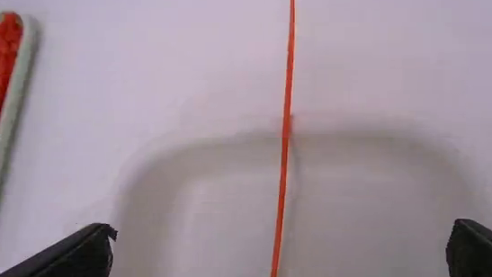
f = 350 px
1. How much more must the gripper move forward for its fingers to be level with the tray at 16,95 in cm? Just the number.
18.0
2. To center the gripper on the tray at 16,95, go left or right?
left
